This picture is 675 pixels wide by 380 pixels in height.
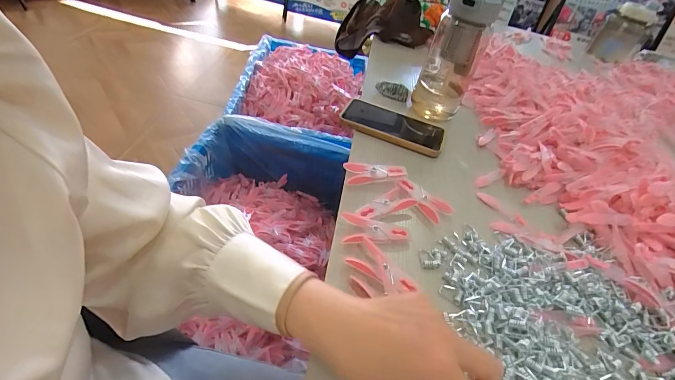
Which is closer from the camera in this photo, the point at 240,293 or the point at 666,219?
the point at 240,293

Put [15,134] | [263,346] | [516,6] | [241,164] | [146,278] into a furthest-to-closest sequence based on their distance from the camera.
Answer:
1. [516,6]
2. [241,164]
3. [263,346]
4. [146,278]
5. [15,134]

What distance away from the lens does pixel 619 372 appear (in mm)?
321

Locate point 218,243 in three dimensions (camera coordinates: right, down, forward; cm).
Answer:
(-10.1, 4.5, 30.5)

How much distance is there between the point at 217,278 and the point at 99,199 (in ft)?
0.34

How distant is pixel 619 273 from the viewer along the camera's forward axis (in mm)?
390

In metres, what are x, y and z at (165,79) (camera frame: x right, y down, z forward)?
(-0.894, -0.575, 1.856)

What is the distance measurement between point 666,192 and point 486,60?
40.1 centimetres

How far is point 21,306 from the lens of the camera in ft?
0.62

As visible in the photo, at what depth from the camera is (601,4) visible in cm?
200.2

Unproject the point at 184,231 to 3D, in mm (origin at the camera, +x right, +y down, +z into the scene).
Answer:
(-127, 34, 297)

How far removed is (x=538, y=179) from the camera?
0.50 m

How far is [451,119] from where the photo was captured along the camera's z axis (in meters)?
0.59

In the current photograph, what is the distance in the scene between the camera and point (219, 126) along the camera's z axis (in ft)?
3.39

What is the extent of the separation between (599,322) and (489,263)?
0.368 feet

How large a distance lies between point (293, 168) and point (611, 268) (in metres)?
0.82

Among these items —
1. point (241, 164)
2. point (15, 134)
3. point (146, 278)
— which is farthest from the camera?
point (241, 164)

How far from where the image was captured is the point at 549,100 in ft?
2.02

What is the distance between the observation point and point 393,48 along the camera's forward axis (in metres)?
0.82

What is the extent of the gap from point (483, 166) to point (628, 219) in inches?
7.07

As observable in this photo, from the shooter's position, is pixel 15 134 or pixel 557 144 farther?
pixel 557 144

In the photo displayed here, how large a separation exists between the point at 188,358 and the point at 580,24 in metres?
2.56

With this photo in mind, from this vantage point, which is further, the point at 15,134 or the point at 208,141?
the point at 208,141
